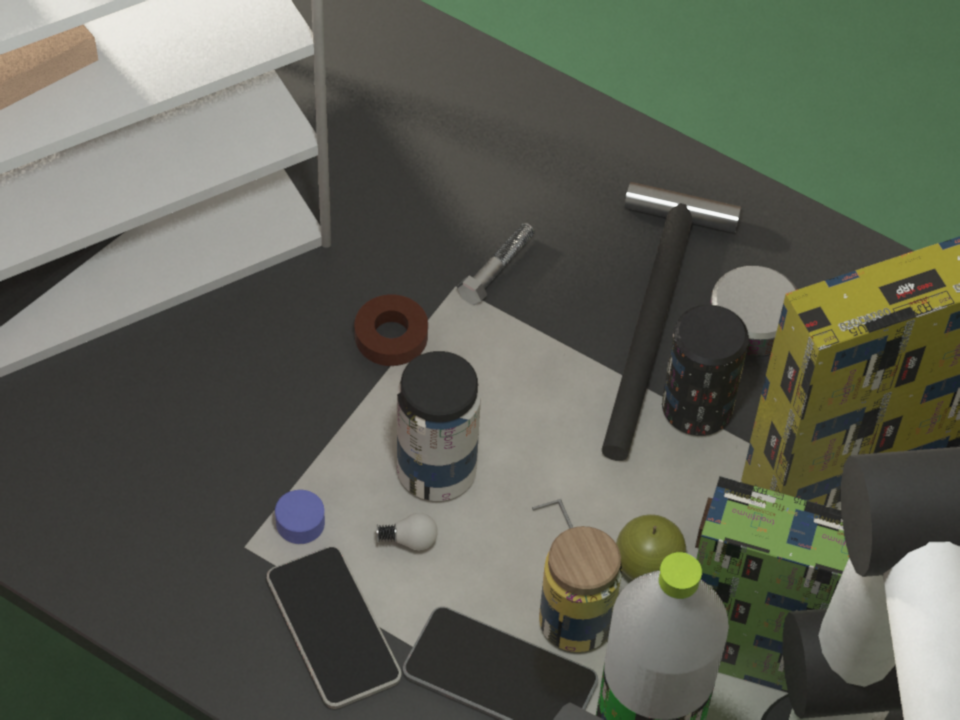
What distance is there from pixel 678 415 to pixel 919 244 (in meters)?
1.268

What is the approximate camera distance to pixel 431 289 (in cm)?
221.0

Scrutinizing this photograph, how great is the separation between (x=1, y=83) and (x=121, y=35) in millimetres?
126

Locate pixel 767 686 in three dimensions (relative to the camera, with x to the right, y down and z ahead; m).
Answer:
(0.245, 0.279, 1.981)

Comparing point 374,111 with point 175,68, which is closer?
point 175,68

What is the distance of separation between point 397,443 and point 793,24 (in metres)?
1.663

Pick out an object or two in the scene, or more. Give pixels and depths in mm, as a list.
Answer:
- bottle [663, 646]: 1717 mm
- phone [495, 669]: 1974 mm

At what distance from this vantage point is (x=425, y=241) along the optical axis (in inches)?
88.27

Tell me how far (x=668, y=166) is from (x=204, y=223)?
1.517ft

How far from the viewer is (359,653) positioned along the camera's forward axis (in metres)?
1.979

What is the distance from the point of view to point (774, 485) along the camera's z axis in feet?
6.631

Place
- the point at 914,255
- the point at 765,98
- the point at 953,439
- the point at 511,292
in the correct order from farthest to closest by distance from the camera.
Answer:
1. the point at 765,98
2. the point at 511,292
3. the point at 953,439
4. the point at 914,255

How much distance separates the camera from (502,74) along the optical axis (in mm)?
2366

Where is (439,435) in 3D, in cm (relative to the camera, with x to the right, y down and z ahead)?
(-3.5, 6.4, 198.0)

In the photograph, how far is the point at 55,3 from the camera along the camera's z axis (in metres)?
1.831

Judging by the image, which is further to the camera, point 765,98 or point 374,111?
point 765,98

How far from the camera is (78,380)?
213.8 cm

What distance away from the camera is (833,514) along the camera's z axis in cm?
183.4
